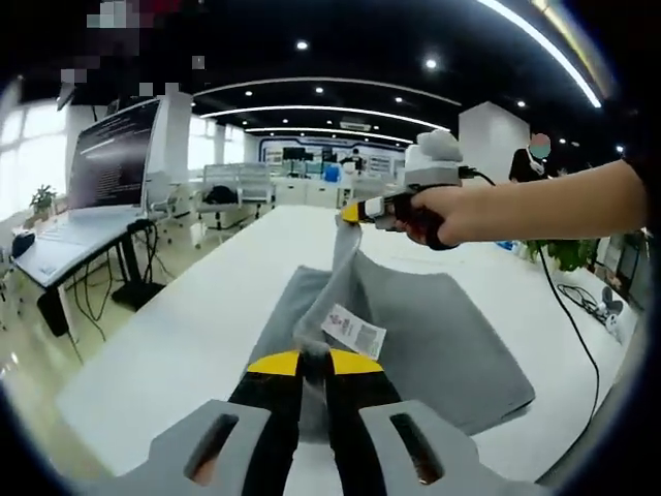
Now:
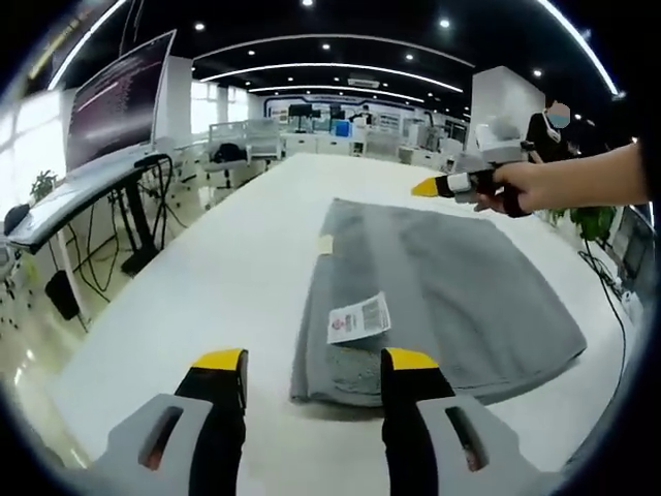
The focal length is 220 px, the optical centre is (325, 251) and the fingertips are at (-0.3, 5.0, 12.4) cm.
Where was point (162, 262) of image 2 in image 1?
[155, 310]
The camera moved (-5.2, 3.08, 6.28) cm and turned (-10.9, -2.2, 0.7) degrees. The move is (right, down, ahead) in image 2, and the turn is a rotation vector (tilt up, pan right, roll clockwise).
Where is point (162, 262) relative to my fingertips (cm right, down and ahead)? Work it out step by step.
Match in image 1: (155, 310)
Lens distortion: too large to triangulate
Depth ≈ 21.4 cm
Right of the camera ≈ -19.8 cm
Down from the camera ≈ 1.3 cm
From the fingertips = (right, down, depth) - fingertips = (-19.8, 1.3, 21.4) - (-0.3, 5.0, 12.4) = (-19.5, -3.7, 9.0) cm
Would the fingertips close on that exact spot? no
